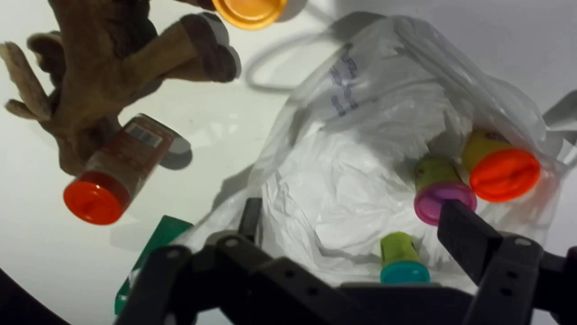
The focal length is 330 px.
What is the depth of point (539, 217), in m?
0.27
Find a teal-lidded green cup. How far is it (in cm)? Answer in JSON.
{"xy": [405, 270], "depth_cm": 34.0}
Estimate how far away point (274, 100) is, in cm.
30.5
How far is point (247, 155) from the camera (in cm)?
34.2
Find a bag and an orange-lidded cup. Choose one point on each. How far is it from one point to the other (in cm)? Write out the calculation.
Bag: pixel (387, 106), depth ≈ 29.2 cm
Orange-lidded cup: pixel (503, 168), depth ≈ 27.0 cm
Gap across the image ≈ 10.3 cm
Depth gap = 29.2 - 27.0 = 2.2 cm
Straight-line distance = √(gap across the image² + depth gap²) = √(10.3² + 2.2²) = 10.5 cm
